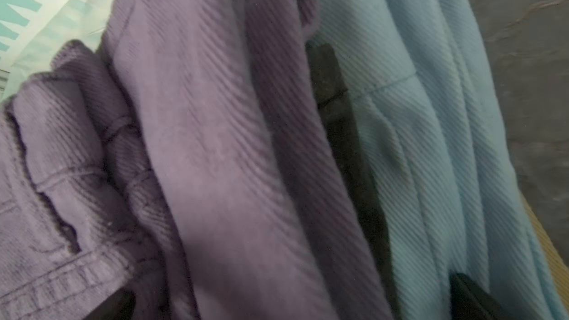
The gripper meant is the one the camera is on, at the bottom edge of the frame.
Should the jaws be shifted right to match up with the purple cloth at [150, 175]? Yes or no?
No
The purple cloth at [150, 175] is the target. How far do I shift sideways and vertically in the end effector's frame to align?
4.9 cm left, 3.1 cm up
